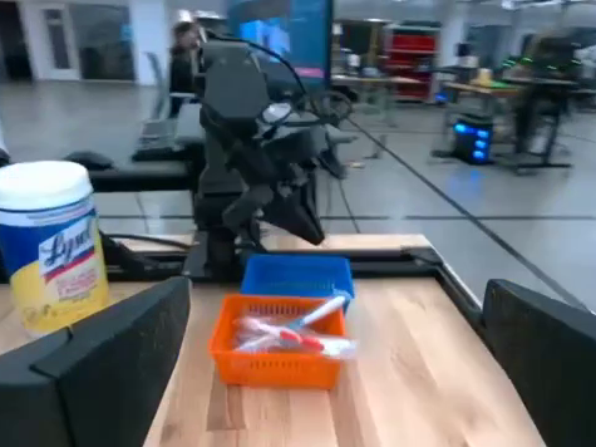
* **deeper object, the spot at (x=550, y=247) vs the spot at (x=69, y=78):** The spot at (x=69, y=78).
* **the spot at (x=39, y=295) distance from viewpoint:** 0.49 m.
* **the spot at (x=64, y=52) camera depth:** 5.45 m.
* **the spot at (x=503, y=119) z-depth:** 5.00 m.
